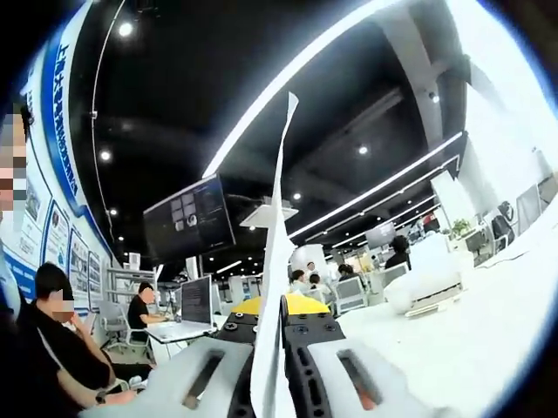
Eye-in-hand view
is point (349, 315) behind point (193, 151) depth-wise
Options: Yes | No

No

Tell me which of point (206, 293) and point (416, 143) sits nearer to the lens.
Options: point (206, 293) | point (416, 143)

point (206, 293)

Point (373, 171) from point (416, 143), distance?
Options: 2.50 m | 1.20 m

1.20 m

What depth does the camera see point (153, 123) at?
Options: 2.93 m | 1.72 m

1.72 m

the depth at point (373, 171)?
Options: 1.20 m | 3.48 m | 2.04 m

3.48 m

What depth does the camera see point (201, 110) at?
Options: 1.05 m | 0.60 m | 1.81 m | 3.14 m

1.81 m

